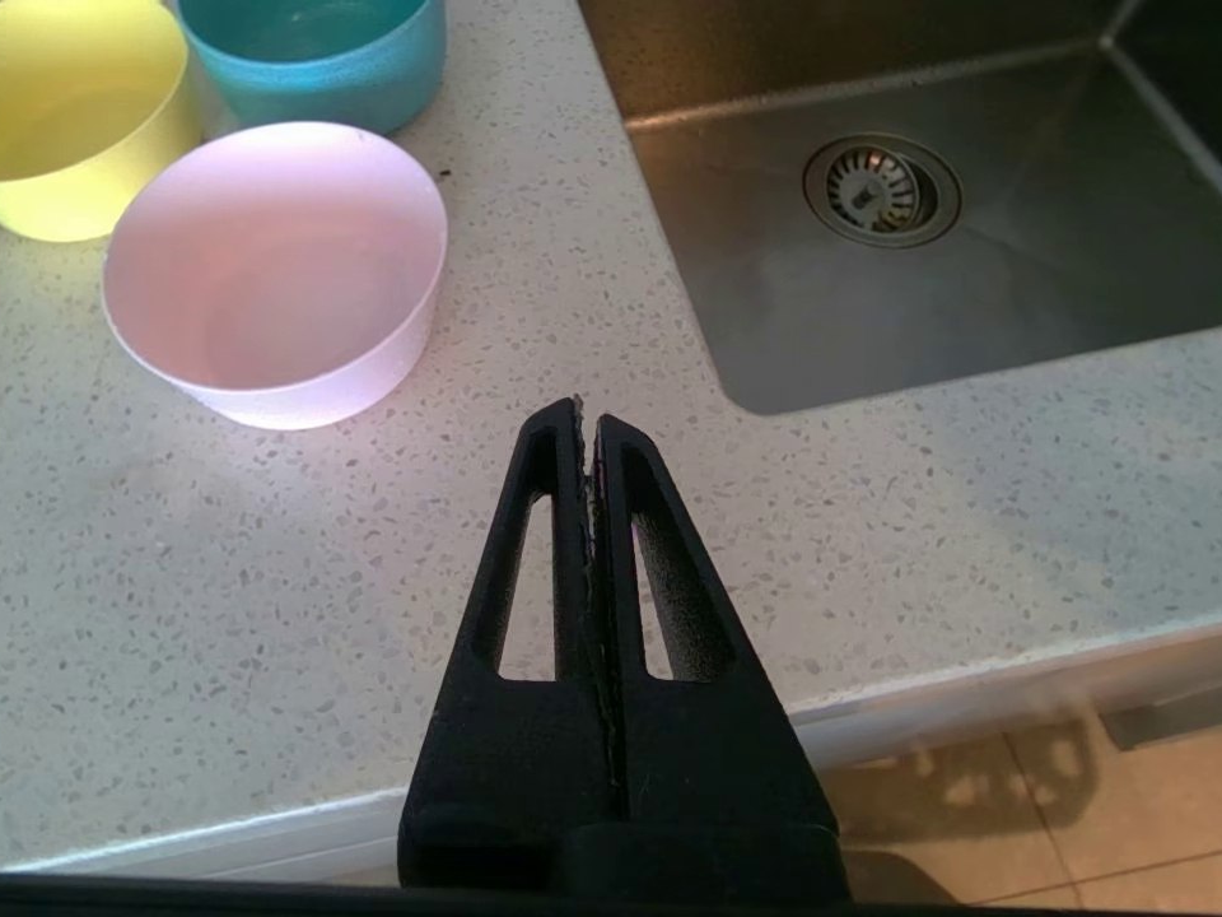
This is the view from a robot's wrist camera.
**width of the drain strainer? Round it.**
12 cm

